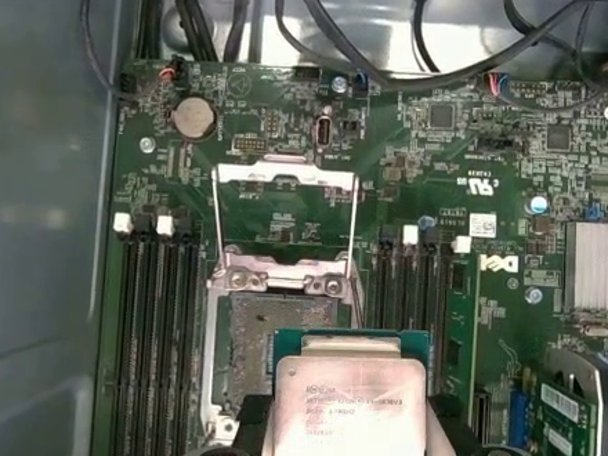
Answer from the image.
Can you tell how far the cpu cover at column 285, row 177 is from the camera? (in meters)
0.271 meters.
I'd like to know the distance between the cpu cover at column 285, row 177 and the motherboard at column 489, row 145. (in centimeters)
10.1 centimeters.
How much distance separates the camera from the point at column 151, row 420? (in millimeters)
271 millimeters.
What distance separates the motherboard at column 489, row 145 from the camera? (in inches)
10.4 inches.
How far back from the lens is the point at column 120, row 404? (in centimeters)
26.9 centimeters.
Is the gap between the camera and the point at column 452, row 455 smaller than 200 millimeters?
Yes.
